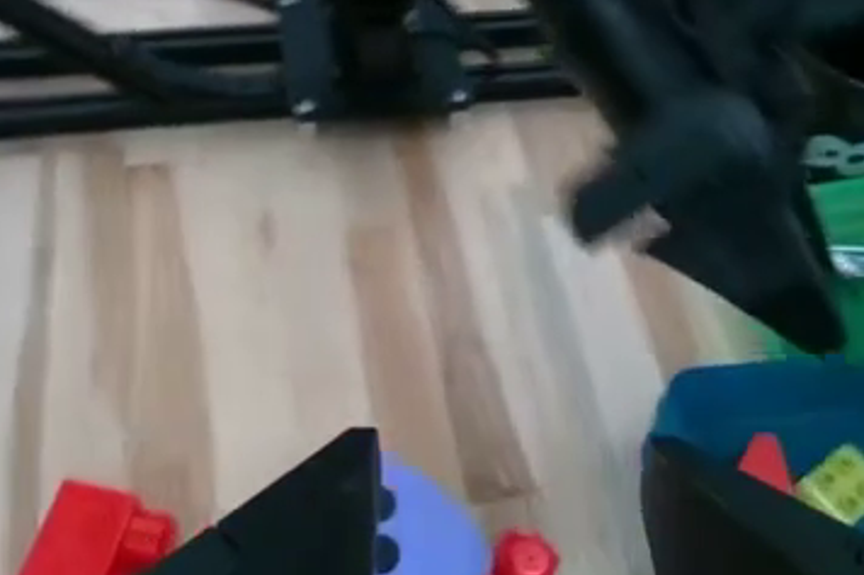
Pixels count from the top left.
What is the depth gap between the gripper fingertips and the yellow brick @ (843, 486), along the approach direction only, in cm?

27.4 cm

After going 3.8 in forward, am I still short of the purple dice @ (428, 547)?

yes

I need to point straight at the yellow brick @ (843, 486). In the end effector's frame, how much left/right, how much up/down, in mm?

210 mm to the right; 174 mm down

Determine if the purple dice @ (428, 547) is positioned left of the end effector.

yes

